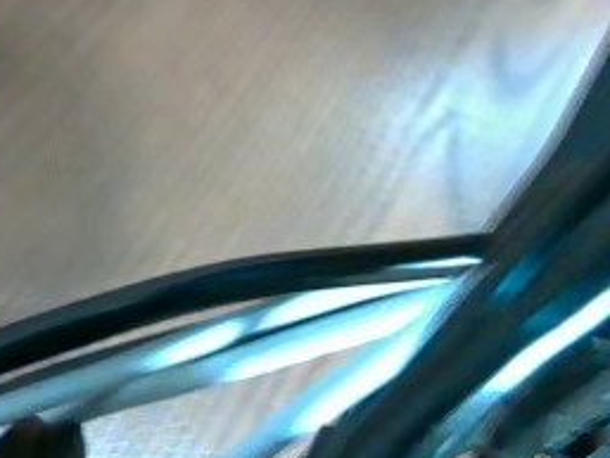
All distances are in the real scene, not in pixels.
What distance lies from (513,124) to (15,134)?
0.938 feet

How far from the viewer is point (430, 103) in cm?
36.7

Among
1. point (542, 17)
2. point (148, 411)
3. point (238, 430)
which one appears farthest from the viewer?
point (542, 17)

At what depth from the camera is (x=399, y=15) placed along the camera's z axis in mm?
359

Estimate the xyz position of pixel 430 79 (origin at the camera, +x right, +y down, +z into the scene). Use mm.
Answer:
(58, -71, 370)

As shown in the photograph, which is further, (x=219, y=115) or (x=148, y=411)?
(x=219, y=115)

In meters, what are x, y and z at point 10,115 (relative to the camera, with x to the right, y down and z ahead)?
(-0.084, -0.033, 0.211)

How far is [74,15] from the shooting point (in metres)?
0.230

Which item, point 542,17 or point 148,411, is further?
point 542,17

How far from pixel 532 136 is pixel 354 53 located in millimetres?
147

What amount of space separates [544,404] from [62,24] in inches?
7.25

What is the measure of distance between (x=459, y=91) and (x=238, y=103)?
0.492 feet

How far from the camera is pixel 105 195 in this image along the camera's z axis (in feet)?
0.757

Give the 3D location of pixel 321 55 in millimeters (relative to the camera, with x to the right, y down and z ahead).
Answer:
(6, -71, 314)

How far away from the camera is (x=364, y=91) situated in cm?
33.2

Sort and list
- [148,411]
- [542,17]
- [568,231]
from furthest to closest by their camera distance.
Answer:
1. [542,17]
2. [148,411]
3. [568,231]

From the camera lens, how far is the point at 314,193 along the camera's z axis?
0.987 ft

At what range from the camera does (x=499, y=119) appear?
1.347ft

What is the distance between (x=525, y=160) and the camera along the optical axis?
1.392ft

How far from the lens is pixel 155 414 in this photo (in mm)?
235

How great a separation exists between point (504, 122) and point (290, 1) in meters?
0.157

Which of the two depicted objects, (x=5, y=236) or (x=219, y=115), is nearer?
(x=5, y=236)

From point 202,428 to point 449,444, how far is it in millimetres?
178
